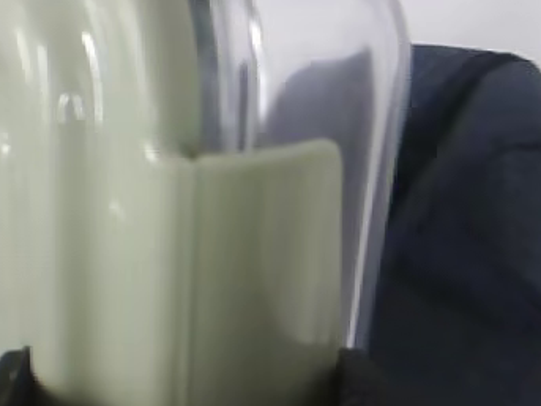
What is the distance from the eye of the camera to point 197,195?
0.250ft

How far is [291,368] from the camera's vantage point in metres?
0.09

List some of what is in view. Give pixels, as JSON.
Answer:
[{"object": "box", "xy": [76, 196]}, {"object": "bag", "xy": [530, 244]}]

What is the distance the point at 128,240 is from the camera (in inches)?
3.13

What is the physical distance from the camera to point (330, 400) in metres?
0.10

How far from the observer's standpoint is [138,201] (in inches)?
3.06

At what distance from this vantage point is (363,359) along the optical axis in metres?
0.11

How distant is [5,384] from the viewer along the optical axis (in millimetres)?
96
